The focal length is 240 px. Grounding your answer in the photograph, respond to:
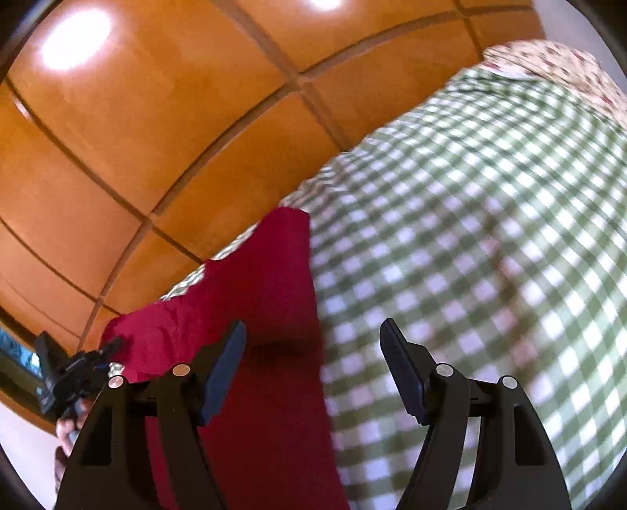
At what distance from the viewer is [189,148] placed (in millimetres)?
350

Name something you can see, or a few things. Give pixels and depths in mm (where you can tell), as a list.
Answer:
- red garment [266, 297]
- floral pillow [556, 62]
- bedcover [469, 235]: 173 mm

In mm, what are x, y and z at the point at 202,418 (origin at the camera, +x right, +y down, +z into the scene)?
(-35, 48, 60)

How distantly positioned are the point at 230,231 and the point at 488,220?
453mm

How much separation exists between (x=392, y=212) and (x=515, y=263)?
0.438 feet

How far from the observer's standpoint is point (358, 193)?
0.28 meters

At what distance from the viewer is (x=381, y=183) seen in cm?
26.9

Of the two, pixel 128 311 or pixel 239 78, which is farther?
pixel 128 311

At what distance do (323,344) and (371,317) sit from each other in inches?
1.86

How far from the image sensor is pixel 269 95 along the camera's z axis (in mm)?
321

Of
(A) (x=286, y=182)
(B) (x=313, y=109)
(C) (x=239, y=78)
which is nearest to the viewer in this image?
(C) (x=239, y=78)

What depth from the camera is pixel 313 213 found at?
1.017 ft

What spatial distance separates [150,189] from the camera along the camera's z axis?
37.9cm

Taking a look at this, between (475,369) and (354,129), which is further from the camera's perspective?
(354,129)

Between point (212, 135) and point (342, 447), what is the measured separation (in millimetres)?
448

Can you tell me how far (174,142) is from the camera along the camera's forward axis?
335mm

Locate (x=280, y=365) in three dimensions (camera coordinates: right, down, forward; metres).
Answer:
(-0.028, 0.086, 0.198)

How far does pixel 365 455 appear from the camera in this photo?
0.13 metres
